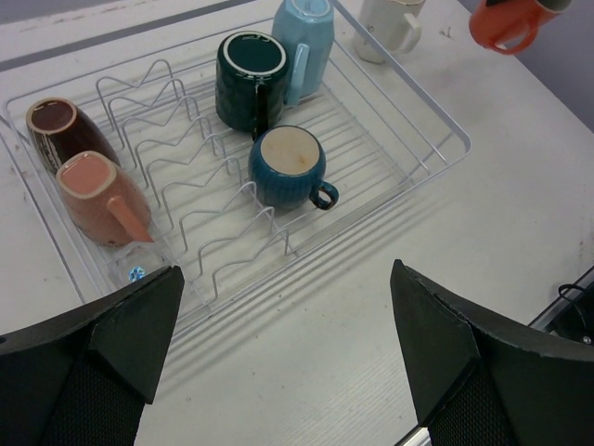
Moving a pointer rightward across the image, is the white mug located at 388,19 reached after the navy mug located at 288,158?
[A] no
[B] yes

B

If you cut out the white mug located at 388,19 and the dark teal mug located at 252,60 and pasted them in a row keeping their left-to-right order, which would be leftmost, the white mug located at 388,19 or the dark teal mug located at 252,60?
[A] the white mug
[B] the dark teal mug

B

